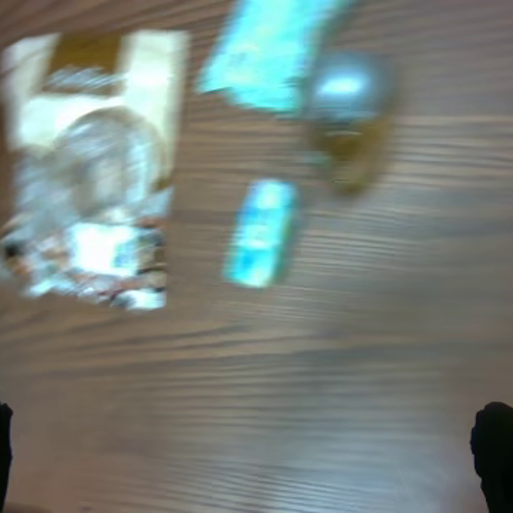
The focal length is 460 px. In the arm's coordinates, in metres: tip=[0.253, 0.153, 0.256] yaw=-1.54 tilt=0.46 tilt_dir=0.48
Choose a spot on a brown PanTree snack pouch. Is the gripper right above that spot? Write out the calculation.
Brown PanTree snack pouch: at (91, 86)
Going straight down, the gripper lands at: (328, 293)
Offset right in the image ≈ -0.187 m
Offset up in the image ≈ 0.165 m
Image right, in the arm's axes = (cos(yaw), sin(yaw)) = (cos(-1.54), sin(-1.54)) = (0.031, -1.000)
Image up, in the arm's axes = (-sin(yaw), cos(yaw)) = (1.000, 0.031)
Move = offset right × image right + offset up × image up = -0.187 × (0.031, -1.000) + 0.165 × (1.000, 0.031) = (0.159, 0.192) m
Goal = tip + move = (0.253, 0.153) + (0.159, 0.192) = (0.412, 0.345) m
Distance to move = √(0.159² + 0.192²) = 0.249 m
Lined up (within 0.02 m)? 0.249 ≥ 0.02, so no
